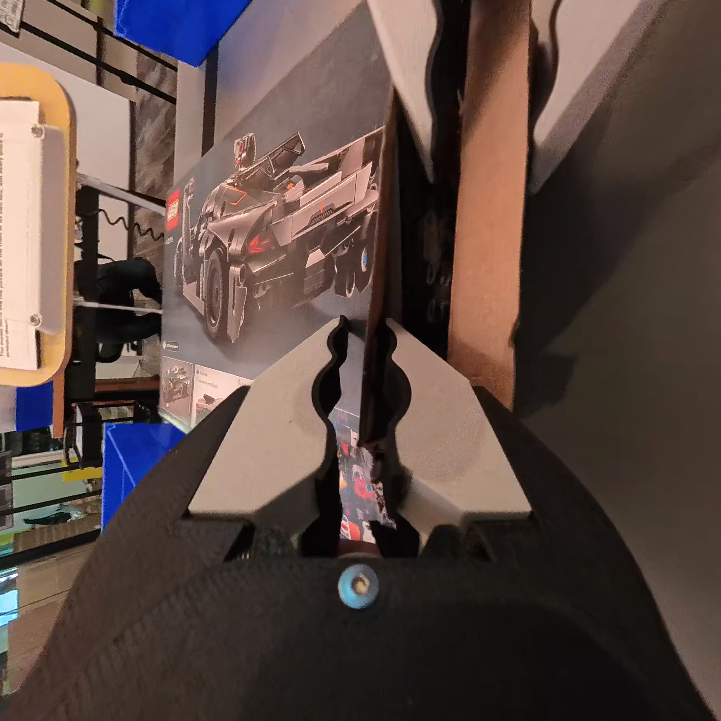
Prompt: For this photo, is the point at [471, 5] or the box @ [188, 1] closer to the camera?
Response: the point at [471, 5]

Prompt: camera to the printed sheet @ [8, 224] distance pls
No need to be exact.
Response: 35 cm

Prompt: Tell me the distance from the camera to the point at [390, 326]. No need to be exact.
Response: 12 cm

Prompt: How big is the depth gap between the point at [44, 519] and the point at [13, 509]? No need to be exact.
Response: 320 cm

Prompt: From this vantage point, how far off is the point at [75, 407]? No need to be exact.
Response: 173 cm

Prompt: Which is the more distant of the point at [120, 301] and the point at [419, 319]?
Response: the point at [120, 301]

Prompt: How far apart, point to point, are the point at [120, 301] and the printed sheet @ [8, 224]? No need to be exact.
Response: 197 cm

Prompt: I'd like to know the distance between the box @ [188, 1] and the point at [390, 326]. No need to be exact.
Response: 54 cm

